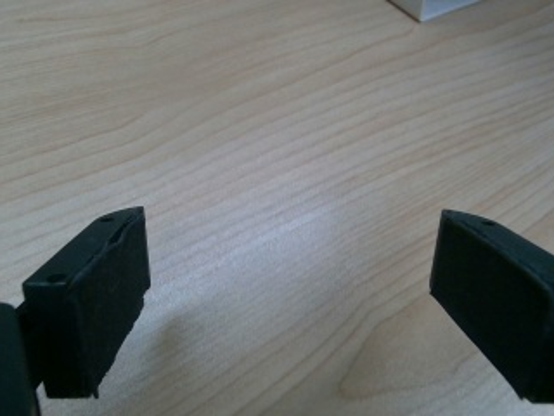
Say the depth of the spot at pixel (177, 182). 5.5 inches.
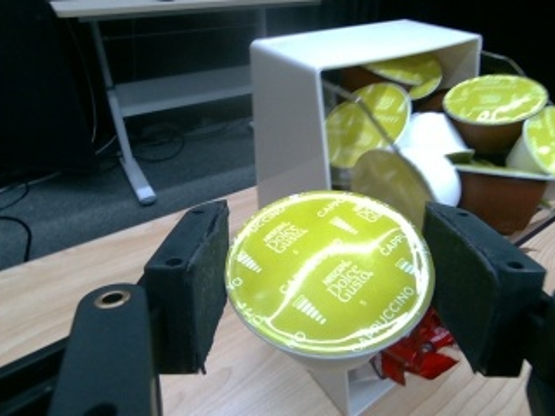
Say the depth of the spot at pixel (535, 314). 2.7 inches.
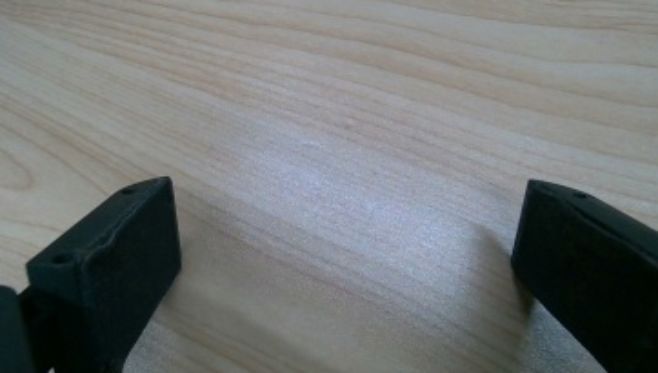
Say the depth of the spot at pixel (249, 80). 4.9 inches.
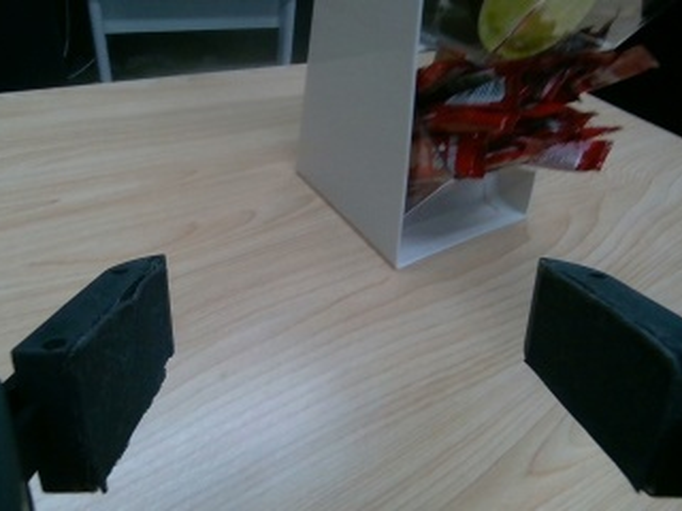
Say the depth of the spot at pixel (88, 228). 11.0 inches.
